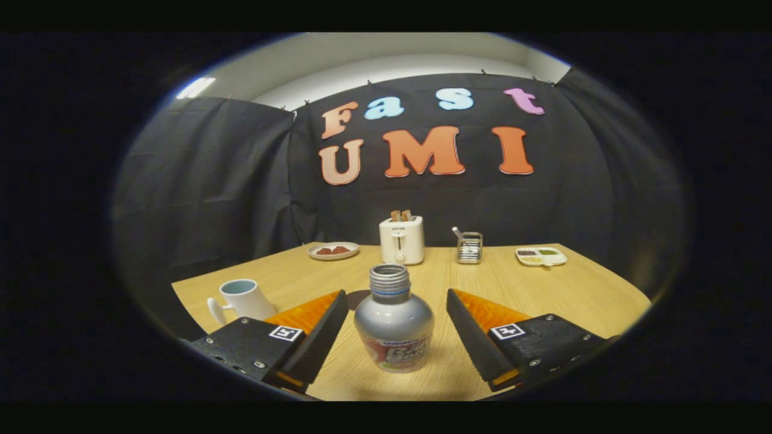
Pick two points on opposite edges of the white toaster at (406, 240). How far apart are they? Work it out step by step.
Real span ≈ 13.4 cm
Opposite edges: (381, 243), (423, 239)
Span in pixels = √((423 − 381)² + (243 − 239)²) = 42 px
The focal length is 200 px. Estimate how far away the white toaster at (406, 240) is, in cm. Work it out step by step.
Depth = focal length × real span / span in pixels = 200 × 13.4 / 42 = 63.8 cm
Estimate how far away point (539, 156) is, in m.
0.663
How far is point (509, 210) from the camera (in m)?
0.772
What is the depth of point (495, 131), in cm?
71.2
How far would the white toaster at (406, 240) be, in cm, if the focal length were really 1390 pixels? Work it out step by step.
Depth = focal length × real span / span in pixels = 1390 × 13.4 / 42 = 443.5 cm
